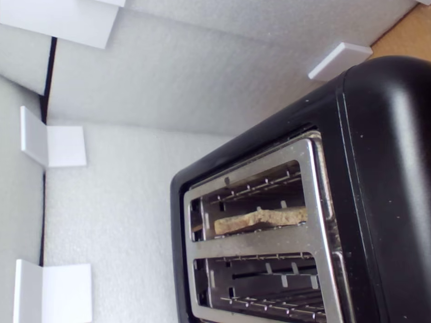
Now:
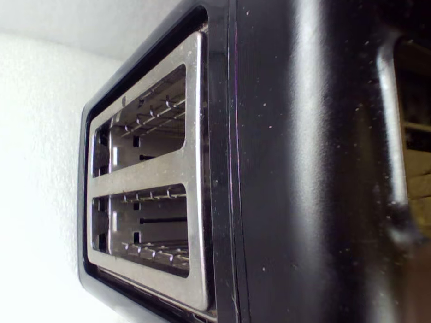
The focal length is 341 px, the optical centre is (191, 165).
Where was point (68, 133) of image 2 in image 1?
[153, 200]
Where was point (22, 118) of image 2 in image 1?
[118, 192]
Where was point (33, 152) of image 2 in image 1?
[129, 220]
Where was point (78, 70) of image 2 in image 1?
[155, 146]
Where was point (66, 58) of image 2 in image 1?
[145, 137]
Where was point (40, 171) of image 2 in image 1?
[136, 236]
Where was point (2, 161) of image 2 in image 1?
[107, 231]
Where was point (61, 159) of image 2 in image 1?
[151, 224]
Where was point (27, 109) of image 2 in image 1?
[120, 184]
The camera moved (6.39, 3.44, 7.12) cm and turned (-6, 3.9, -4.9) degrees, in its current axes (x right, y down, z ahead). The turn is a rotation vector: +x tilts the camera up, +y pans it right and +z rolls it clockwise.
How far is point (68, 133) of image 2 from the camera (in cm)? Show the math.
Same point in image 1: (153, 200)
Lens distortion: small
Corrected for the turn = (153, 200) rotated by (6, -3.9, 4.9) degrees = (128, 160)
Disparity in x = 128 - 68 = 60 px
Pixels from centre = 128 - 191 = -63 px
Depth = (focal length * move right - pixels from centre * move ahead) / disparity = (341 * 6.39 - (-63) * 7.12) / 60 = (2178.99 - (-448.56)) / 60 = 2627.55 / 60 = 43.8 cm
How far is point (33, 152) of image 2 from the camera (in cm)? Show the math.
Same point in image 1: (129, 220)
Lens distortion: small
Corrected for the turn = (129, 220) rotated by (6, -3.9, 4.9) degrees = (102, 178)
Disparity in x = 102 - 33 = 69 px
Pixels from centre = 102 - 191 = -89 px
Depth = (focal length * move right - pixels from centre * move ahead) / disparity = (341 * 6.39 - (-89) * 7.12) / 69 = (2178.99 - (-633.68)) / 69 = 2812.67 / 69 = 40.8 cm
